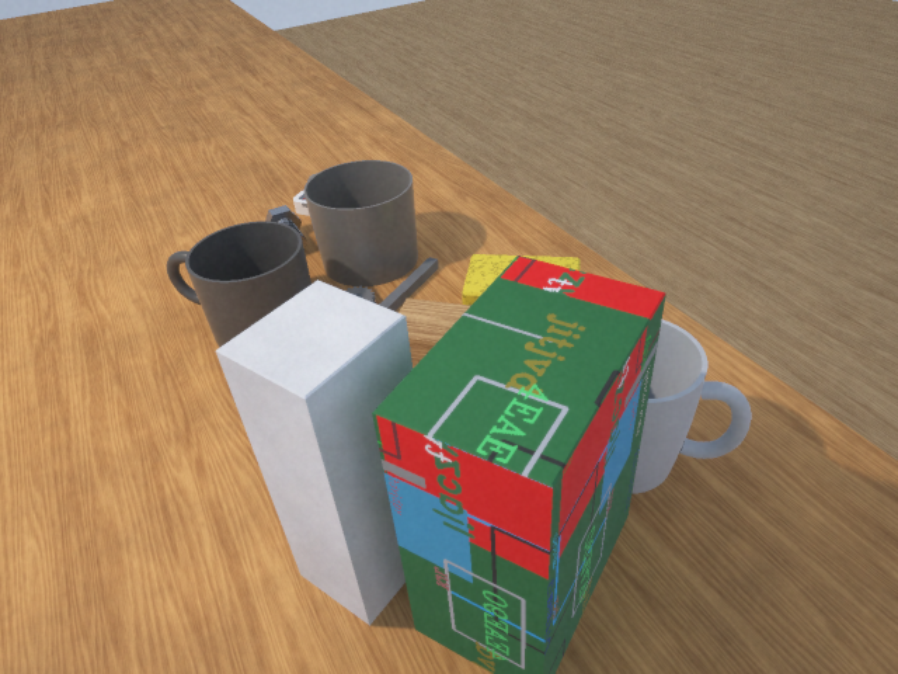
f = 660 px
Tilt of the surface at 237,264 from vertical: 1 deg
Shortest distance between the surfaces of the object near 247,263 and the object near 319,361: 0.171 meters
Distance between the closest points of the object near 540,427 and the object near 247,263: 0.215 meters
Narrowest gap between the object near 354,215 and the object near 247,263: 0.030 meters
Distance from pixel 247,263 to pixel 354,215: 0.103 meters
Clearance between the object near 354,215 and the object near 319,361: 0.234 meters
